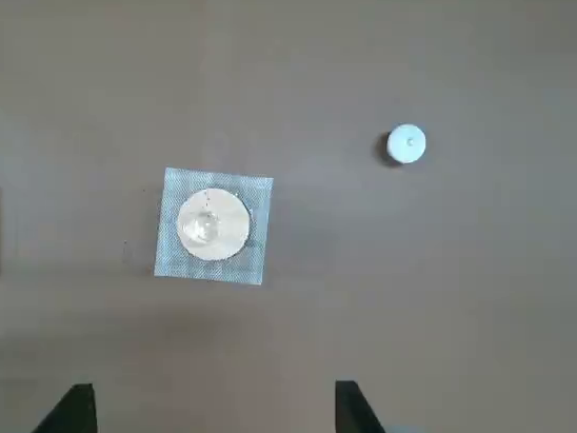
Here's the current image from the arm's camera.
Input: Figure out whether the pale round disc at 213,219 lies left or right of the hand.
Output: Left.
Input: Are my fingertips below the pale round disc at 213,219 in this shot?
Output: Yes.
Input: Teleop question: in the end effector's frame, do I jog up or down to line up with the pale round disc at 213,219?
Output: Up.
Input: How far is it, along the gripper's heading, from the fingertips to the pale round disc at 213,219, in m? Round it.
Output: Approx. 0.32 meters.
